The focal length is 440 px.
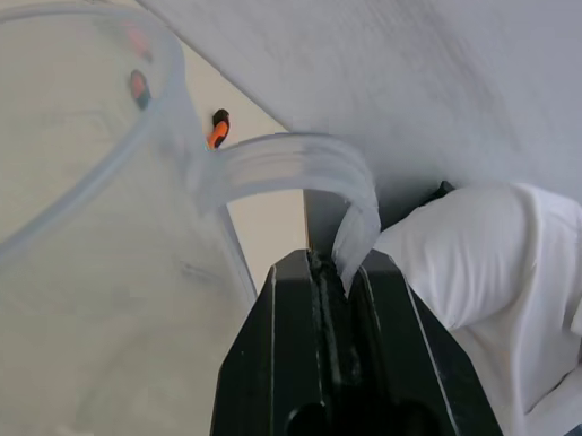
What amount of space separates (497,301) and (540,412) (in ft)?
0.621

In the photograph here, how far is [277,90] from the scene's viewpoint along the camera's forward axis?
0.662 meters

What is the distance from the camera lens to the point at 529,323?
2.117ft

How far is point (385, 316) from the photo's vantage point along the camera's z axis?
6.6 cm

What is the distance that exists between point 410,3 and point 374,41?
0.221 feet

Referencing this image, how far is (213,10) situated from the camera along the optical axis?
0.574 metres

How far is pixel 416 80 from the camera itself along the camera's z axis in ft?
2.254

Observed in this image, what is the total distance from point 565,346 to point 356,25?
558 mm

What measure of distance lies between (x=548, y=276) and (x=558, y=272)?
0.052 feet

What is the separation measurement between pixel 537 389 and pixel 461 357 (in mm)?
746

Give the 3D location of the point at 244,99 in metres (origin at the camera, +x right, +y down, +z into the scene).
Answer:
(-0.059, -0.150, 0.570)

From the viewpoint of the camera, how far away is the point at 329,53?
0.637 meters

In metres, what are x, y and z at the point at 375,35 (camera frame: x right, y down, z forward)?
(0.117, -0.253, 0.616)

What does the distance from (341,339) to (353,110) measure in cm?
69.6

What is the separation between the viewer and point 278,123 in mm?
608

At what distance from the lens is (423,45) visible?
0.634 m

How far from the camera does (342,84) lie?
0.685m

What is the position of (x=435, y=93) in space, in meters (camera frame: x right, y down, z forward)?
(0.231, -0.199, 0.710)
